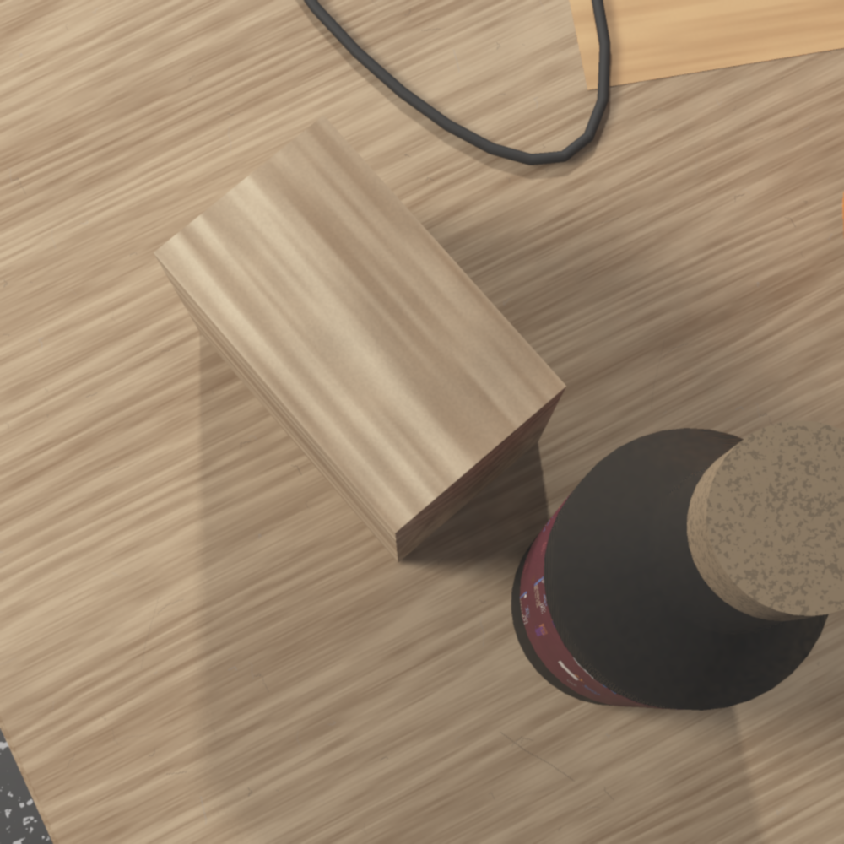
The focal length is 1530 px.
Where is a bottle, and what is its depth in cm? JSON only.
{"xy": [688, 568], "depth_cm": 25.8}
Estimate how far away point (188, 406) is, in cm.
47.2
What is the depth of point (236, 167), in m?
0.485
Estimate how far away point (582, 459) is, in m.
0.470
